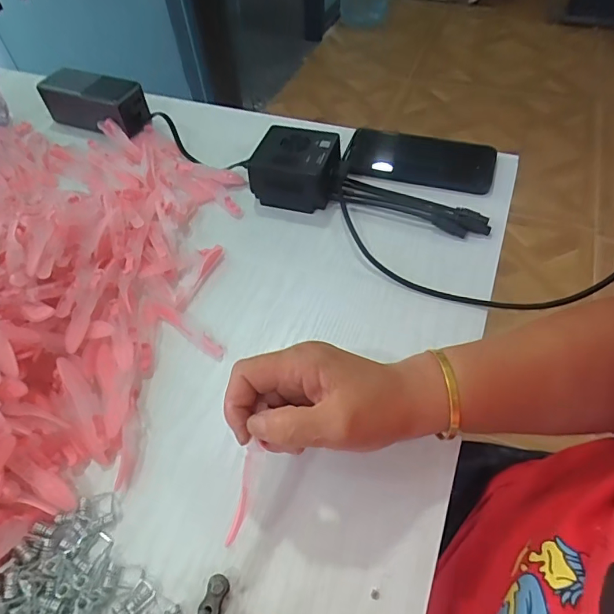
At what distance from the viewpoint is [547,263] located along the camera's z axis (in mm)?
1543

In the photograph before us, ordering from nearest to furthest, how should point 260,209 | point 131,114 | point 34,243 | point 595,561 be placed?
1. point 595,561
2. point 34,243
3. point 260,209
4. point 131,114

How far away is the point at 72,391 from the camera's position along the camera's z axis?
32.4cm

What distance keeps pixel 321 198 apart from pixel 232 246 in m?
0.100

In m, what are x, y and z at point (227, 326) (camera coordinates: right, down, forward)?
(-0.067, 0.017, 0.381)

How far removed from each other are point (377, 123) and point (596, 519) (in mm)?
2314

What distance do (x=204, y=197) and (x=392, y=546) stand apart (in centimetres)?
36.9

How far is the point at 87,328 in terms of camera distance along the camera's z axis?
0.359 m

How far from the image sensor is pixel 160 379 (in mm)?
361

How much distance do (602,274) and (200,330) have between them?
1.711 metres

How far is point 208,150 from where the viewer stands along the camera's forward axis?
1.766 ft

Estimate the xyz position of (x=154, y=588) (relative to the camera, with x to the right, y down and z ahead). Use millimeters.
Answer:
(-91, 167, 270)

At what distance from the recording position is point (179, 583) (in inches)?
10.68

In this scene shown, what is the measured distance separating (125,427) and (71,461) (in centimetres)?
4.2

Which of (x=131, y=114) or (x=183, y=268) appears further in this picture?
(x=131, y=114)

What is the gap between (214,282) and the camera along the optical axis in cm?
41.2

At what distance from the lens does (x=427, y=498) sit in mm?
293

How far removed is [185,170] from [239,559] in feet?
1.250

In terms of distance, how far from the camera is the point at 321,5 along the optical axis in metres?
1.850

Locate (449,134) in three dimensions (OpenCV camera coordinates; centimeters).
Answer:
(71.7, -86.5, 228.7)

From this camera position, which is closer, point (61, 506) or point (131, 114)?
point (61, 506)

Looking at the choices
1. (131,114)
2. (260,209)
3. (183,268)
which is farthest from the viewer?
(131,114)
